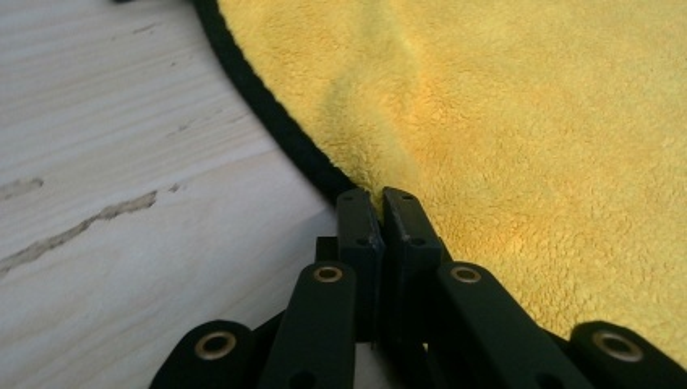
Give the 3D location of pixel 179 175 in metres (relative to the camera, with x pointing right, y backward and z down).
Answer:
(-0.057, -0.121, -0.007)

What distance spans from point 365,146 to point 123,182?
8.2 cm

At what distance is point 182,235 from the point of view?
0.11 meters

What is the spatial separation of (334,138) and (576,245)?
0.256 feet

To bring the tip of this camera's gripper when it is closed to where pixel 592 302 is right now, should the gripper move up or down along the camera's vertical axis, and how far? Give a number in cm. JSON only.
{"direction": "down", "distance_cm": 2.1}

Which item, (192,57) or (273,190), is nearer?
(273,190)

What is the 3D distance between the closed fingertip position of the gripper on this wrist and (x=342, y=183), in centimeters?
1.8

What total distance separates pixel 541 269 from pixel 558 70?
4.42 inches

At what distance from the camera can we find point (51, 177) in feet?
0.38

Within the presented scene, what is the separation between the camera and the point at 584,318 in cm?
9.0

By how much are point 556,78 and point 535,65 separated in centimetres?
1.1

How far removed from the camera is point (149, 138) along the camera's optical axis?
0.13 metres

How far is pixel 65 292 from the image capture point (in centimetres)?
10.1

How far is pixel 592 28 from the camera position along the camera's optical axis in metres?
0.18

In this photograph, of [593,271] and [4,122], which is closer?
[593,271]

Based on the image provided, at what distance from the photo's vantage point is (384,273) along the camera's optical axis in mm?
86

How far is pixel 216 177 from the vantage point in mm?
122

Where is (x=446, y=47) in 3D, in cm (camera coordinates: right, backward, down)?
(4.7, -16.1, -6.8)

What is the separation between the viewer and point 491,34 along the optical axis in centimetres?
16.9

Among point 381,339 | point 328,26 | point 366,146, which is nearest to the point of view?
point 381,339

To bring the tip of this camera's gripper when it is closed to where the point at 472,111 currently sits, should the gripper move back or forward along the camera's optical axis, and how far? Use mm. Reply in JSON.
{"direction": "forward", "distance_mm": 23}

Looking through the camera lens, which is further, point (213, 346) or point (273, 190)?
point (273, 190)

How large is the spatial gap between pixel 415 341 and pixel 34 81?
0.542 feet

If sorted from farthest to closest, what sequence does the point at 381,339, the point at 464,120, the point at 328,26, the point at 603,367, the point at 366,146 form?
the point at 328,26
the point at 464,120
the point at 366,146
the point at 381,339
the point at 603,367

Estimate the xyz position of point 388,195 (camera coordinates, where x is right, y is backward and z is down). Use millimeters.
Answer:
(12, -94, 0)

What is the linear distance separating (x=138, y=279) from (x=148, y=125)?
5.8 cm

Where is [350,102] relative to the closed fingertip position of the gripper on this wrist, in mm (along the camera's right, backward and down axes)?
(-7, -9, -39)
